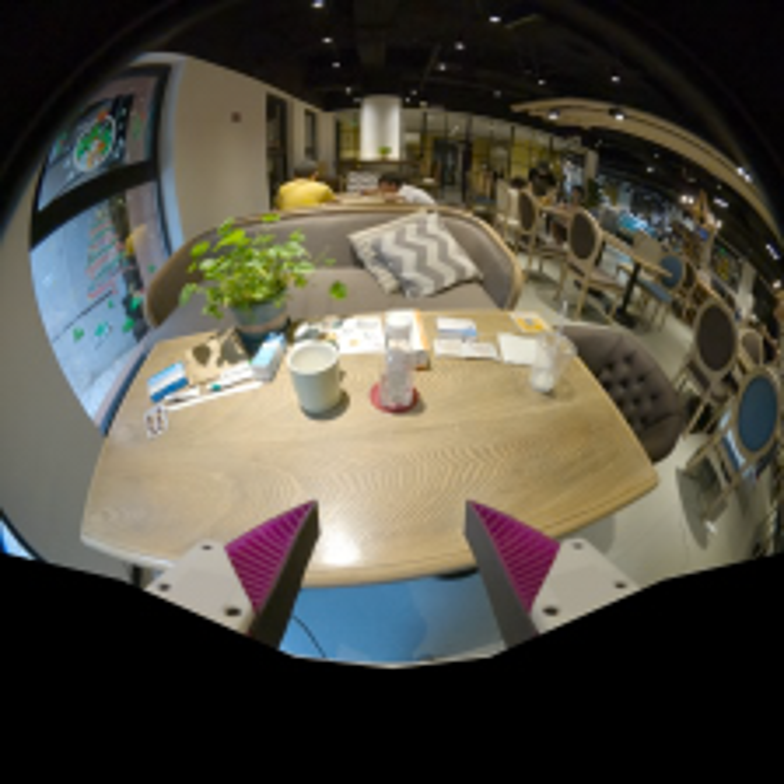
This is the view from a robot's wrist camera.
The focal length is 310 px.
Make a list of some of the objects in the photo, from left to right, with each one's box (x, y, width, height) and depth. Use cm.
1. gray sofa: [144, 206, 381, 134], 140.0 cm
2. blue and white box: [147, 360, 42, 42], 54.3 cm
3. green potted plant: [178, 220, 137, 120], 54.7 cm
4. blue and white box: [252, 332, 35, 50], 57.6 cm
5. white ceramic mug: [287, 340, 53, 73], 53.5 cm
6. white paper card: [336, 318, 49, 36], 71.3 cm
7. gray chevron pillow: [371, 214, 112, 84], 131.1 cm
8. clear plastic bottle: [382, 315, 31, 95], 47.9 cm
9. white paper card: [434, 340, 28, 17], 67.7 cm
10. blue and white box: [438, 318, 38, 22], 70.6 cm
11. white paper card: [462, 343, 35, 17], 67.4 cm
12. white paper card: [497, 332, 39, 32], 68.7 cm
13. clear plastic cup: [528, 332, 50, 60], 51.9 cm
14. gray tufted chair: [564, 326, 118, 136], 86.7 cm

